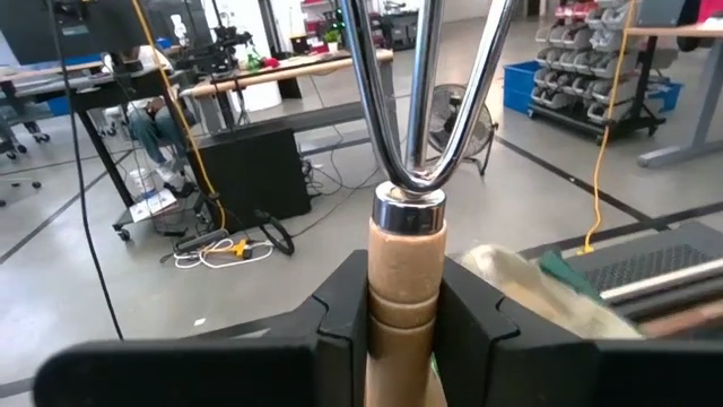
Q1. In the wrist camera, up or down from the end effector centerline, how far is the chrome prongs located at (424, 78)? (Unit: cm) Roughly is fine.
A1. up 5 centimetres

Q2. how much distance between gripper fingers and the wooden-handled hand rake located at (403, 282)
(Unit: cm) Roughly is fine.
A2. 3 centimetres

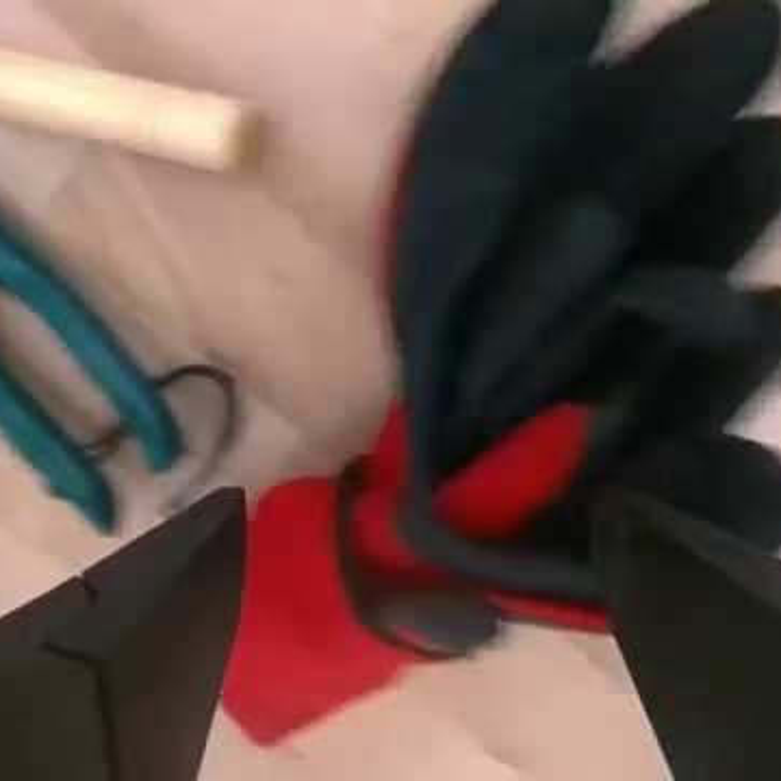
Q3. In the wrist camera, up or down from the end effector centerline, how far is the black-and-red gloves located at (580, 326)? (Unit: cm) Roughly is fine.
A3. up 2 centimetres

